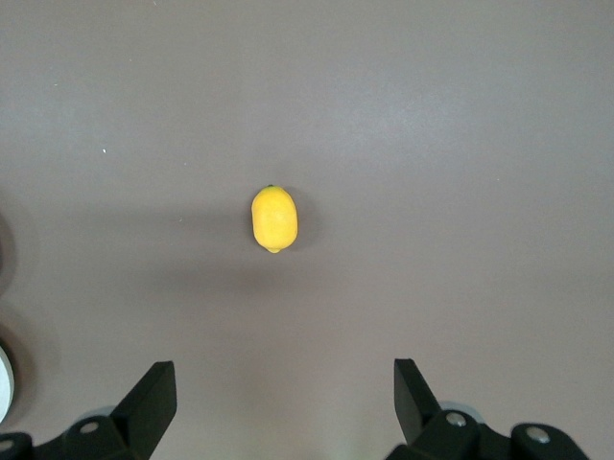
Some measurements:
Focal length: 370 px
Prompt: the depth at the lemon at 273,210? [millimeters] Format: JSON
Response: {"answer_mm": 480}

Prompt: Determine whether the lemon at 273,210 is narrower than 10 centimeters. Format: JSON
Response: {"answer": true}

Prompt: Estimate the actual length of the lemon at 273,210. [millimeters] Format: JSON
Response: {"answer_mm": 89}

